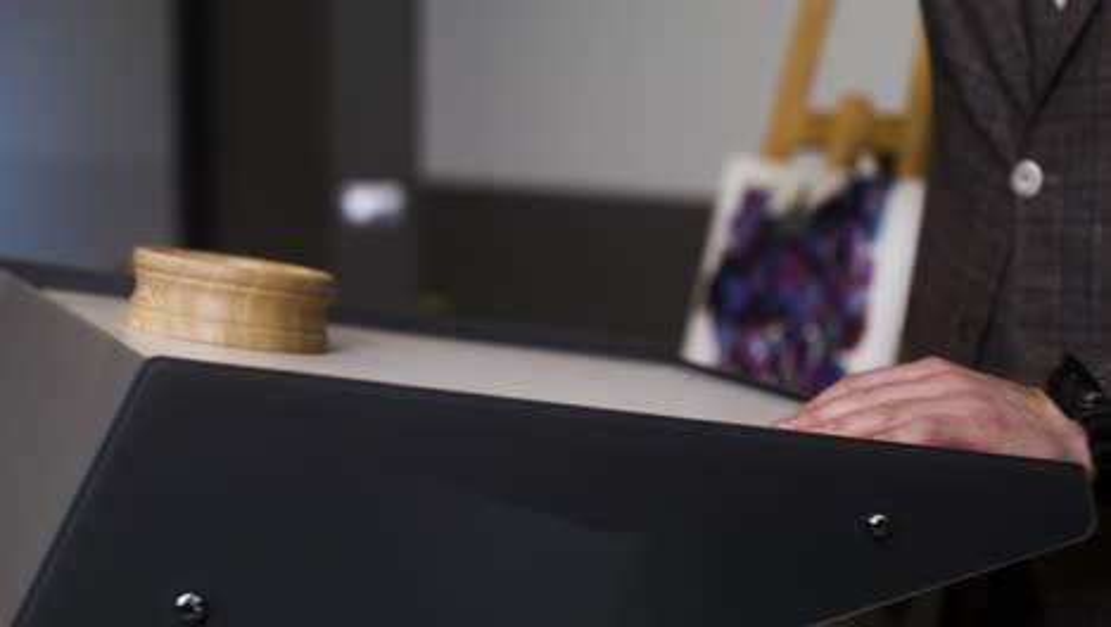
How long is the round wooden block near (231, 300), as best you can tell? (in m) Leave out the unit.
Answer:
0.12
